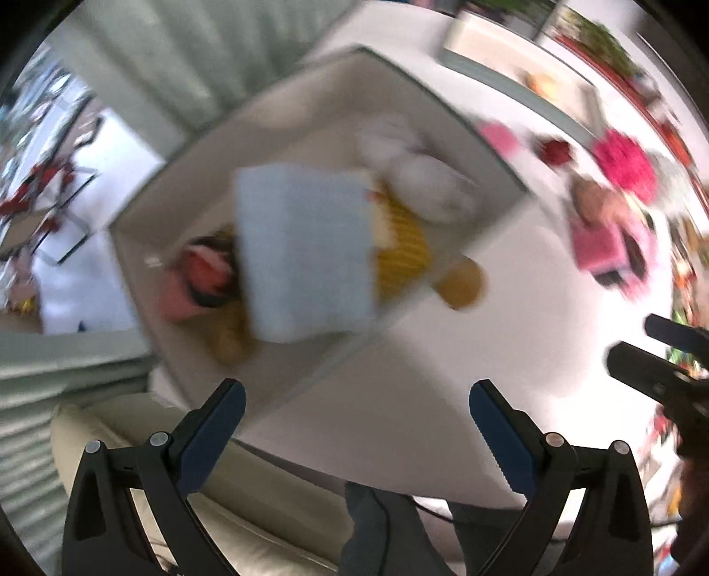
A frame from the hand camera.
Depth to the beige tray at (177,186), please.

180 mm

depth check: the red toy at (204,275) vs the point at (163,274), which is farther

The point at (163,274)

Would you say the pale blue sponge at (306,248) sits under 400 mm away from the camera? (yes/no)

Yes

